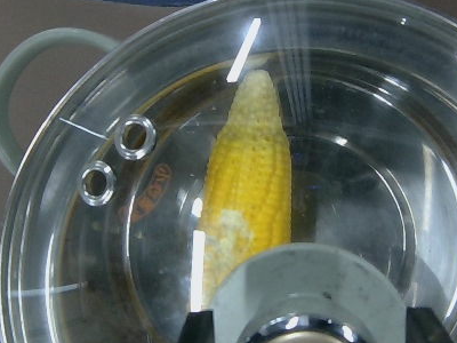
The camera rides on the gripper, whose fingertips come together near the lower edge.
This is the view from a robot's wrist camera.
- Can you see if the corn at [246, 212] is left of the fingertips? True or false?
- True.
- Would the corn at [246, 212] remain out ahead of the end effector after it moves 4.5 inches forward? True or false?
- False.
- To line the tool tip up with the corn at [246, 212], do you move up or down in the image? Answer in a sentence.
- In this camera frame, the fingers aim at the corn at [246, 212] once they move up.
